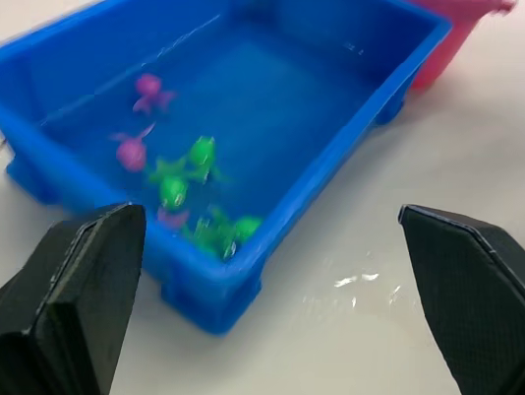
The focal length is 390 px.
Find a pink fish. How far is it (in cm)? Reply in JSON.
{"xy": [147, 84], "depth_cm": 29.6}
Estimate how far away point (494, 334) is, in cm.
6.6
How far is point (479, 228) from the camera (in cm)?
7.1
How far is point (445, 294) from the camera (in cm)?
8.0
